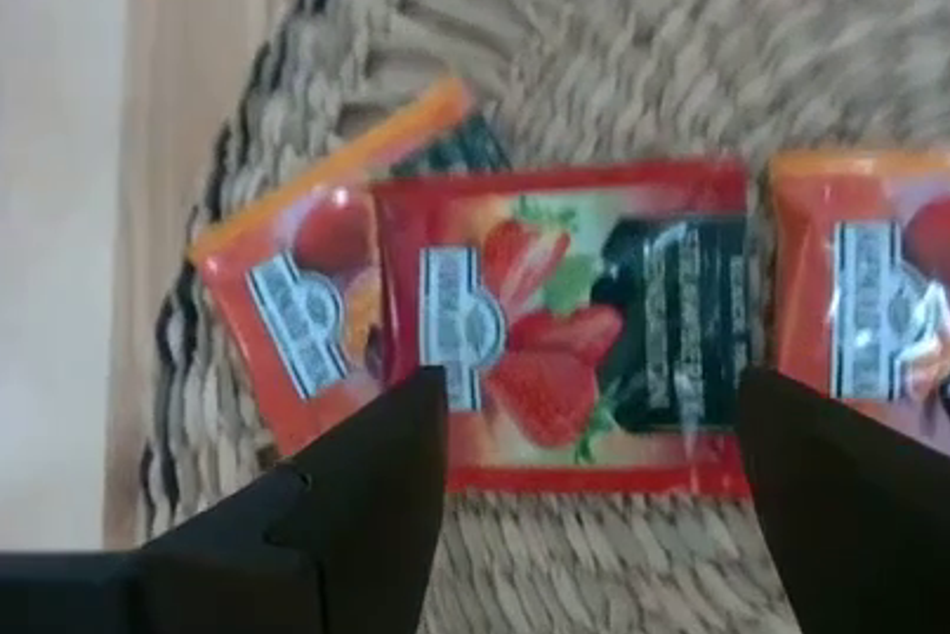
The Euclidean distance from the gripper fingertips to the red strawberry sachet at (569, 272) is 4.4 cm.
